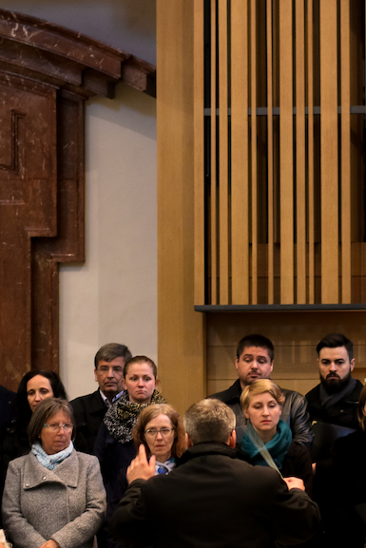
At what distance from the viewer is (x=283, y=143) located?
1452 centimetres

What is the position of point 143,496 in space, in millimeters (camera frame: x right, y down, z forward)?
(-133, 743, 7970)

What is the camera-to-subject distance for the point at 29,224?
16243mm

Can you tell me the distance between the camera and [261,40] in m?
14.8

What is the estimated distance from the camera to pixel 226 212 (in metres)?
14.5

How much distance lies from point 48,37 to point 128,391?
456cm

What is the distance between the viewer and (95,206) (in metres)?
16.4

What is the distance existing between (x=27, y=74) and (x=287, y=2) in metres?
2.41

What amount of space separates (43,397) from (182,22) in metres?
3.37

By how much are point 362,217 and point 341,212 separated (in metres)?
0.76

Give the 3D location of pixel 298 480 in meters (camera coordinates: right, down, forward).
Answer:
(0.40, 0.72, 8.31)

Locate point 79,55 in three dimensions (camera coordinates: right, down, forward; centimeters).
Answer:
(-69, -145, 1585)

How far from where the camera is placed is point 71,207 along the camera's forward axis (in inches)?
642

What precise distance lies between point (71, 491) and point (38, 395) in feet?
3.84

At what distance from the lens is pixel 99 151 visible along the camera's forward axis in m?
16.4

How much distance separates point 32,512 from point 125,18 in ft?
19.2

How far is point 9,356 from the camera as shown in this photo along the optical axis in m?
16.1

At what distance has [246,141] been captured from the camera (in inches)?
571
